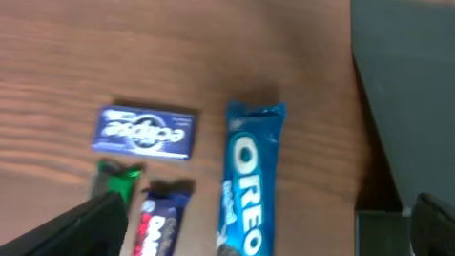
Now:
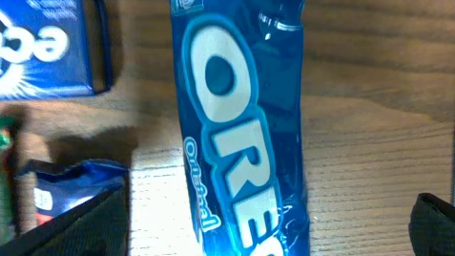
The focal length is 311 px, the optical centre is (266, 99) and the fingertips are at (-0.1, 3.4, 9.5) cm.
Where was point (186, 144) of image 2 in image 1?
[225, 184]
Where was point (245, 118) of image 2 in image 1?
[253, 173]
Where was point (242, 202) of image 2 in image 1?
[247, 209]
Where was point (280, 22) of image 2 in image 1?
[271, 138]
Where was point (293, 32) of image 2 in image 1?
[275, 142]
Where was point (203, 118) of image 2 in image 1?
[235, 171]
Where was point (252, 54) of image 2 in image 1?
[260, 148]
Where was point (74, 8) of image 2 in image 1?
[190, 122]
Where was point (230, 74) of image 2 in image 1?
[250, 154]
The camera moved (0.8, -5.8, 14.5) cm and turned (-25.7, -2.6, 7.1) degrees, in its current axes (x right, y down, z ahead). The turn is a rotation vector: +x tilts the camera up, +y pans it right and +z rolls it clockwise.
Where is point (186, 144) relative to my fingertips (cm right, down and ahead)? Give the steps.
In image 1: (225, 184)
Lens distortion: small
Without the rotation = (225, 184) rotated by (25.7, 2.6, -7.1) degrees = (242, 46)
Shift in y = 46 − 144 = -98 px
Pixels from centre = 46 − 99 = -53 px
Depth = (focal length × move down − pixels from centre × move ahead) / shift = (311 × (-5.8) − (-53) × 14.5) / (-98) = (-1803.8 − (-768.5)) / (-98) = -1035.3 / (-98) = 10.6 cm
Right of the camera = (x − centre x) × depth / focal length = (186 − 266) × 10.6 / 311 = -2.7 cm
Down from the camera = (y − centre y) × depth / focal length = (144 − 99) × 10.6 / 311 = 1.5 cm
Offset = (right, down, depth) − fingertips = (-2.7, 1.5, 10.6) − (-0.1, 3.4, 9.5) = (-2.6, -1.9, 1.1) cm
Would the fingertips close on that exact spot? no
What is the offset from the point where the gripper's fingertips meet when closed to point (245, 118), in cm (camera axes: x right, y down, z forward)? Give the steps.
In image 1: (253, 173)
Lens distortion: small
Without the rotation = (253, 173) rotated by (25.7, 2.6, -7.1) degrees = (268, 32)
Shift in y = 32 − 118 = -86 px
Pixels from centre = 32 − 99 = -67 px
Depth = (focal length × move down − pixels from centre × move ahead) / shift = (311 × (-5.8) − (-67) × 14.5) / (-86) = (-1803.8 − (-971.5)) / (-86) = -832.3 / (-86) = 9.7 cm
Right of the camera = (x − centre x) × depth / focal length = (245 − 266) × 9.7 / 311 = -0.7 cm
Down from the camera = (y − centre y) × depth / focal length = (118 − 99) × 9.7 / 311 = 0.6 cm
Offset = (right, down, depth) − fingertips = (-0.7, 0.6, 9.7) − (-0.1, 3.4, 9.5) = (-0.6, -2.8, 0.2) cm
Would the fingertips close on that exact spot? no
